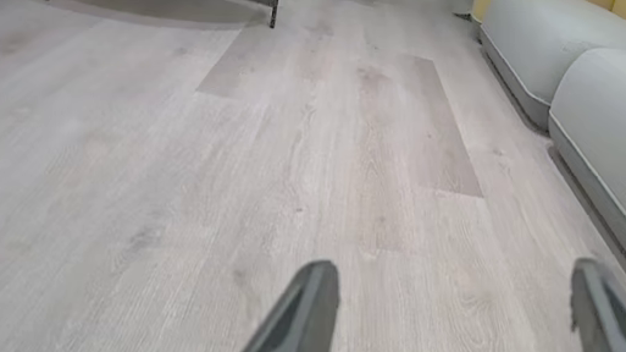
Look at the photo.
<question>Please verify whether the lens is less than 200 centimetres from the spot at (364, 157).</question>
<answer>Yes.</answer>
